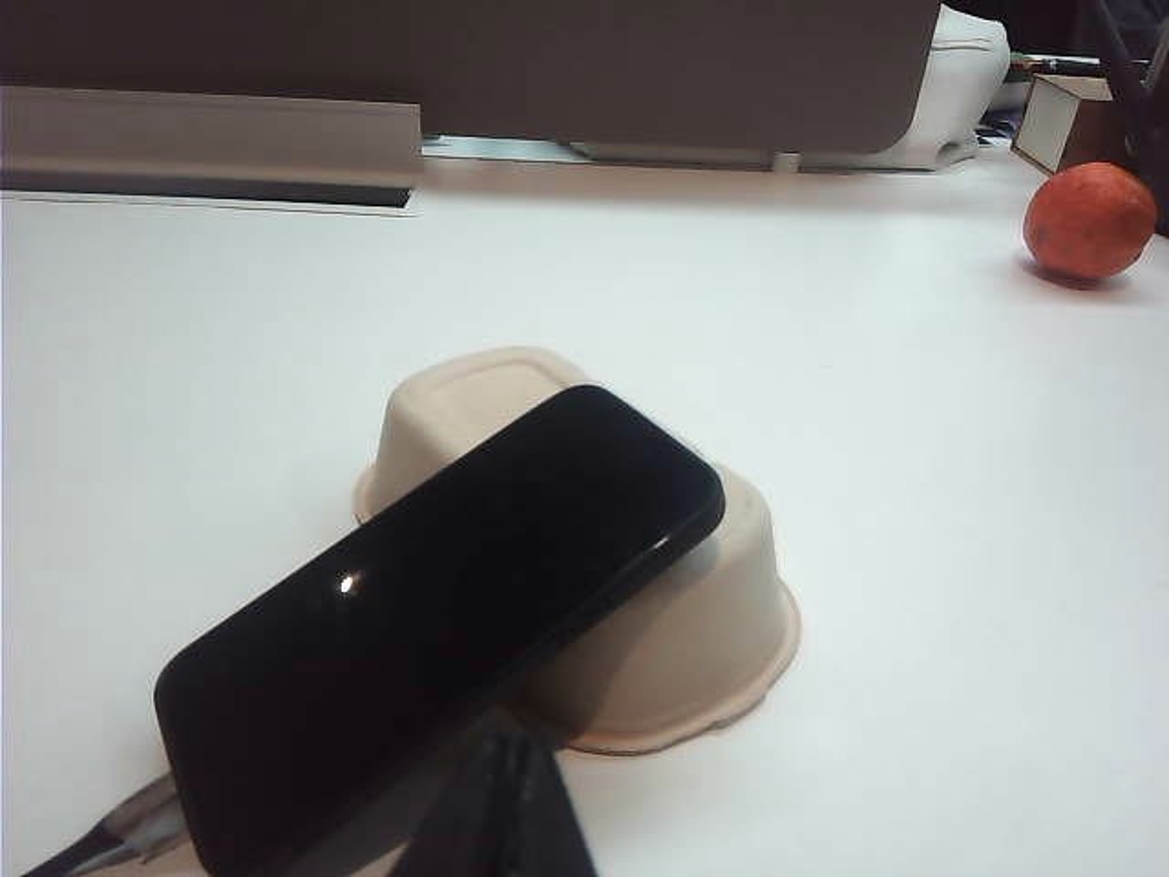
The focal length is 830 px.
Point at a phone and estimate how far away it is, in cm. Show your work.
Location: (439, 620)
Opposite edges: (181, 802), (654, 425)
Size in pixels = √((654 - 181)² + (802 - 425)²) = 605 px
Physical size ≈ 15.9 cm
Distance from the camera = focal length × physical size / size in pixels = 830 × 15.9 / 605 = 21.8 cm
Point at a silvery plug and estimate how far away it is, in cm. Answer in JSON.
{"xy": [137, 828], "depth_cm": 20.9}
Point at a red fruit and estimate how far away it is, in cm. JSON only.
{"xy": [1087, 221], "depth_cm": 53.2}
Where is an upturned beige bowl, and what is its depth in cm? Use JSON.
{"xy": [711, 620], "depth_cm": 24.9}
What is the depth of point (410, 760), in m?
0.202
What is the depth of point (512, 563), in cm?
23.0
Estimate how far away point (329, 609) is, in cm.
23.4
